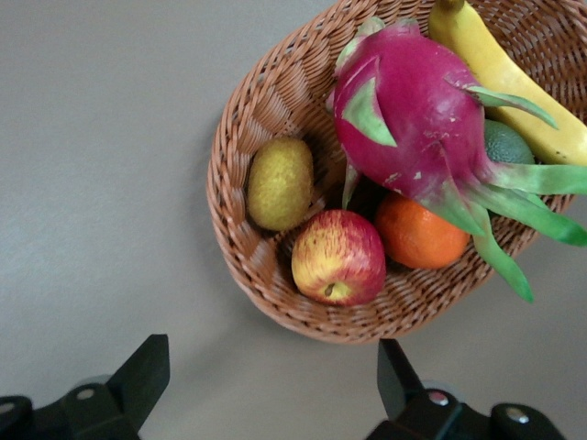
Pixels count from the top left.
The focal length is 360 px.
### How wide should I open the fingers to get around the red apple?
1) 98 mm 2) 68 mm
2) 68 mm

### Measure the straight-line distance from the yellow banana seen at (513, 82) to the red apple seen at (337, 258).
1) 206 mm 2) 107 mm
1) 206 mm

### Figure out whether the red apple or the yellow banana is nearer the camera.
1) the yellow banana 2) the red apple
2) the red apple

